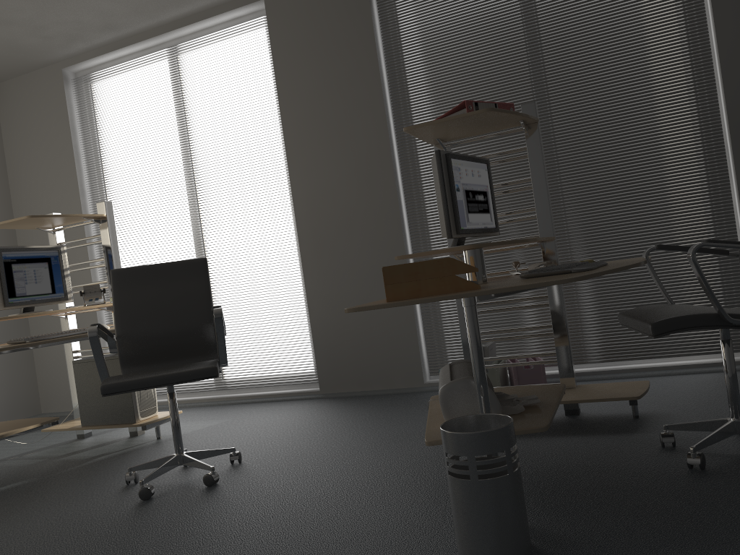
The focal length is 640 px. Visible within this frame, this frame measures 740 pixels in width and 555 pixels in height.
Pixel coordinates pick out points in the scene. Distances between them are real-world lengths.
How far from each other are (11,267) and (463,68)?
307 cm

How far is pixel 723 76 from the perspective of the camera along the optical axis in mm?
3595

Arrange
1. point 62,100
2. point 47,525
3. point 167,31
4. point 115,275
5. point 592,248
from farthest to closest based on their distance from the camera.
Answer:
1. point 62,100
2. point 167,31
3. point 592,248
4. point 115,275
5. point 47,525

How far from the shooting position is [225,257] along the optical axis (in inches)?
202

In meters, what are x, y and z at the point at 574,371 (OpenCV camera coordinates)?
(1.01, 0.46, 3.17)

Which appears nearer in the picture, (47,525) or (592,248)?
(47,525)

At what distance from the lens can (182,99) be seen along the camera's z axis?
5.08 meters

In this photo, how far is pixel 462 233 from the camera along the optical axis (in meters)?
2.74

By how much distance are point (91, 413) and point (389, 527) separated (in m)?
2.66

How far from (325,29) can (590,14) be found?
1.76 m

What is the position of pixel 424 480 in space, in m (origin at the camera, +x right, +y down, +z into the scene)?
(0.21, 0.80, 2.52)

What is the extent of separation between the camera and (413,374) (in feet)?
14.4

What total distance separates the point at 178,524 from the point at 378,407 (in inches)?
71.1

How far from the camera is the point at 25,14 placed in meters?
4.50

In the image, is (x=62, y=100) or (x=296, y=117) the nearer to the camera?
(x=296, y=117)

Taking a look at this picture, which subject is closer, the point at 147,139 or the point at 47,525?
the point at 47,525

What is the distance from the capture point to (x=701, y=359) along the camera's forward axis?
383 centimetres

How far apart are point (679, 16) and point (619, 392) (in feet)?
7.50

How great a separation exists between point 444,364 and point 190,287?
187cm

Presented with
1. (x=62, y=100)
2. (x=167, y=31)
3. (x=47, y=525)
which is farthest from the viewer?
(x=62, y=100)

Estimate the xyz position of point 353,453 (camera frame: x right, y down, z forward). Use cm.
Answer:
(-8, 84, 305)

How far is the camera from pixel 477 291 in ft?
6.42

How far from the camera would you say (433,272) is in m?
2.08
